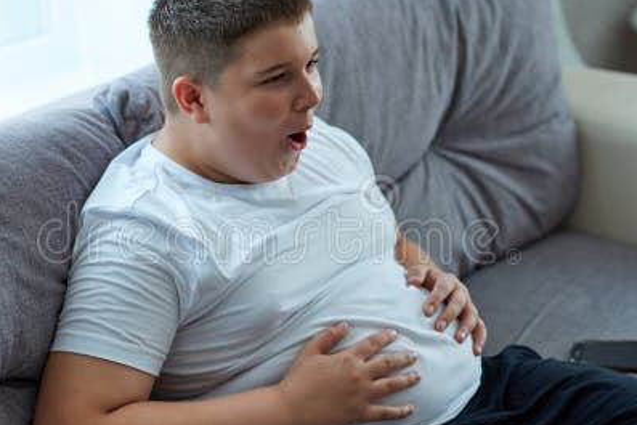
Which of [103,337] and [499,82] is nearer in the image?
[103,337]

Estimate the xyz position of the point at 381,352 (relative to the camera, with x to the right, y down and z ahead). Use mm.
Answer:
(73, 164, 1755)

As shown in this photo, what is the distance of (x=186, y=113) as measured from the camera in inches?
68.9

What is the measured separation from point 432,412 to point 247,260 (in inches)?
11.3

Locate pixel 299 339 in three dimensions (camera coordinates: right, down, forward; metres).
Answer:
(-0.02, 0.15, 1.76)

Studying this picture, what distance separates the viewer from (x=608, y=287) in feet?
7.86

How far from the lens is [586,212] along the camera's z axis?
8.73 ft

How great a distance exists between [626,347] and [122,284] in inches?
33.2

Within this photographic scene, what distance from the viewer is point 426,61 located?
238 centimetres

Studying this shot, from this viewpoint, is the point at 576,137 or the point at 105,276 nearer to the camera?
the point at 105,276

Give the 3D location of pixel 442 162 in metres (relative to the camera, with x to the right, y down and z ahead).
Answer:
(0.20, -0.08, 2.45)

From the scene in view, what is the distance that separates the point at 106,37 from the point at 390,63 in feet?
1.56

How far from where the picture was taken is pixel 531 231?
2549 mm

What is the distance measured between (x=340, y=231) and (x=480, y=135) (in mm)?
710

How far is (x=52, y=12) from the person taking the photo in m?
2.42

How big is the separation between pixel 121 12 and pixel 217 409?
3.18 feet

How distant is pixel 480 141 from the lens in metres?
2.50

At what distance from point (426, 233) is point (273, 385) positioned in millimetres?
680

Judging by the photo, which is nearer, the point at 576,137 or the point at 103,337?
the point at 103,337

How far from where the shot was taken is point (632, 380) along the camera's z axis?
1915mm

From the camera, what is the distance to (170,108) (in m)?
1.77
